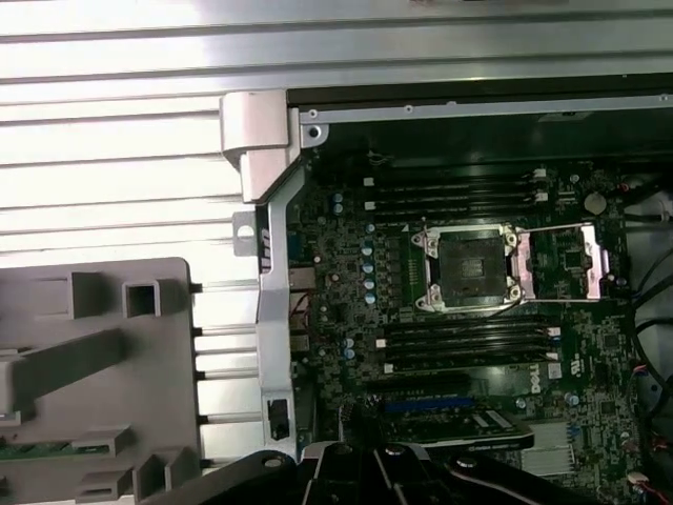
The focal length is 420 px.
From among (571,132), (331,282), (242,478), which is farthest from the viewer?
(331,282)

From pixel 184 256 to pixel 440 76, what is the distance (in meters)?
0.288

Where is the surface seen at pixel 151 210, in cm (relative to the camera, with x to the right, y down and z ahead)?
(-16.7, -4.3, 37.9)

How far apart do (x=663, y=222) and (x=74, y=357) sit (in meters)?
0.514

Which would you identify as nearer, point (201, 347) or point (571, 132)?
point (571, 132)

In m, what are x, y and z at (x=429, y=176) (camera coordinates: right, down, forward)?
(0.082, -0.072, 0.364)

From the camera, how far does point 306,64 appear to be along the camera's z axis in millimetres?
383

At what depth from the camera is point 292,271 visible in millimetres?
331

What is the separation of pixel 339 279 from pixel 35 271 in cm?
27.2

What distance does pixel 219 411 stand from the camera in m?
0.374

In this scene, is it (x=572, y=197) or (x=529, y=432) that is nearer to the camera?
(x=529, y=432)

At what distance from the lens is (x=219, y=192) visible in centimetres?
38.0

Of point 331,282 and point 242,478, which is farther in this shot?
point 331,282

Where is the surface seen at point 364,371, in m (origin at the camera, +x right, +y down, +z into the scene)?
(0.025, 0.098, 0.359)

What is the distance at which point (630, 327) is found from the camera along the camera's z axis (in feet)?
1.179

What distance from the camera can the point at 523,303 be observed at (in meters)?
0.365

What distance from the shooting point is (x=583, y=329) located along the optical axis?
36.6 centimetres

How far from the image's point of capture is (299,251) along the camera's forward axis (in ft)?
1.177

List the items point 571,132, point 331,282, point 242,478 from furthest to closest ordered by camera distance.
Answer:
point 331,282
point 571,132
point 242,478

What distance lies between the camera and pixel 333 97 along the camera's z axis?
213 mm

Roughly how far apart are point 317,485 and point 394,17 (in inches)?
16.03

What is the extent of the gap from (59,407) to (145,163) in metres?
0.231

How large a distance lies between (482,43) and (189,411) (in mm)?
431
